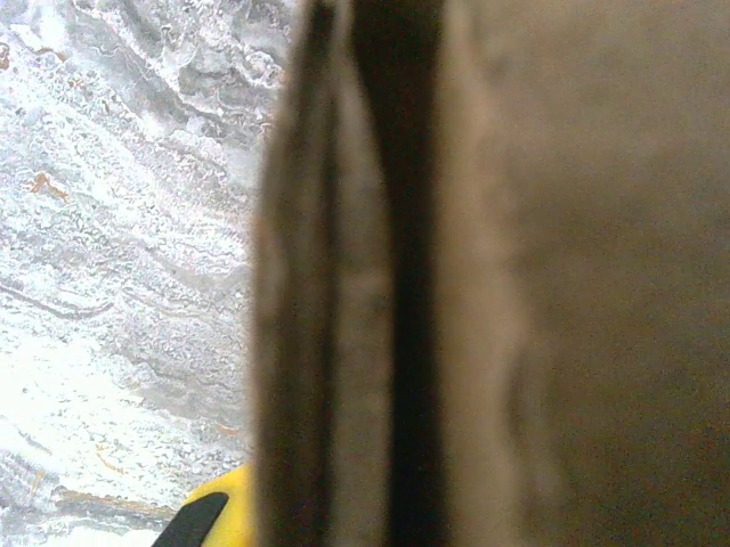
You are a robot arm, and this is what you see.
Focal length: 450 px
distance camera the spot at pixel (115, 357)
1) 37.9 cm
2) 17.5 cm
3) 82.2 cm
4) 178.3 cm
2
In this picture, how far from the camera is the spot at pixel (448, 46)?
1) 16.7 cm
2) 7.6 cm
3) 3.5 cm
1
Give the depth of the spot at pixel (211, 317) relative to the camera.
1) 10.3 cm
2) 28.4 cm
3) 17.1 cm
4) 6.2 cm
3
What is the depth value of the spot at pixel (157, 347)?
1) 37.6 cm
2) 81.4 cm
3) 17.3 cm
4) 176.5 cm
3
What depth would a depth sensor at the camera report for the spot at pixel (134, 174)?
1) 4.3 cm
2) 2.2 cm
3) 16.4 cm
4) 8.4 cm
3
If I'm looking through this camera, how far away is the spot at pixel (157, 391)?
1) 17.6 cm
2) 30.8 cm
1
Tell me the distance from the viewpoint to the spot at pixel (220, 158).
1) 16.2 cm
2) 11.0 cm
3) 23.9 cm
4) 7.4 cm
1
